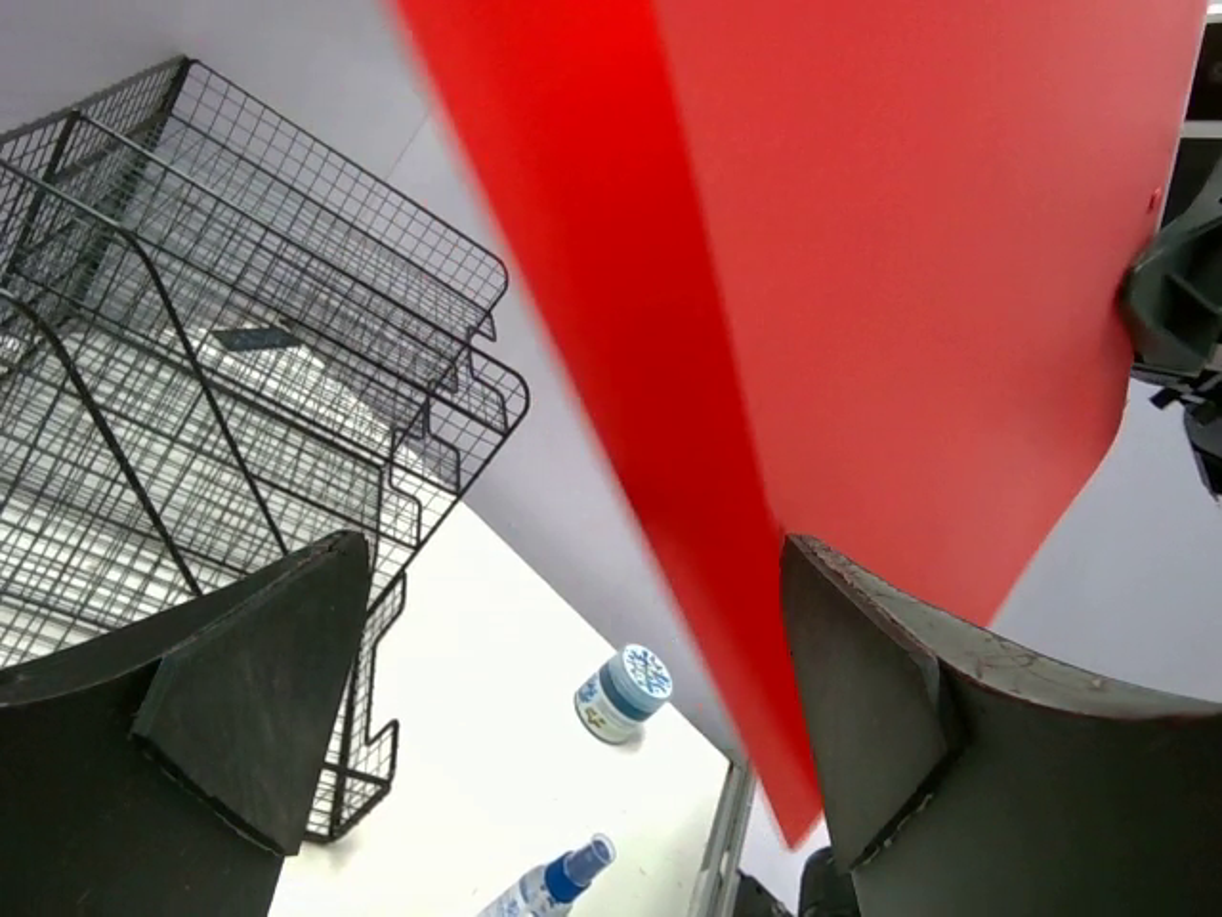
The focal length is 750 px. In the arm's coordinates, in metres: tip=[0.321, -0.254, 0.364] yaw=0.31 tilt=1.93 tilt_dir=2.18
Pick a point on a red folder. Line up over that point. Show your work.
Red folder: pixel (825, 237)
Going straight down, the gripper lands at: (569, 549)
Offset right in the picture ≈ -0.001 m
Offset up in the picture ≈ 0.006 m
Picture right, in the arm's axes = (cos(yaw), sin(yaw)) = (cos(0.31), sin(0.31)) = (0.952, 0.305)
Picture up, in the arm's axes = (-sin(yaw), cos(yaw)) = (-0.305, 0.952)
Move = offset right · picture right + offset up · picture up = -0.001 · (0.952, 0.305) + 0.006 · (-0.305, 0.952) = (-0.003, 0.005) m
New position = tip + move = (0.321, -0.254) + (-0.003, 0.005) = (0.318, -0.249) m
Distance to move = √((-0.003)² + 0.005²) = 0.006 m
Already lined up (within 0.02 m)? 0.006 < 0.02, so yes
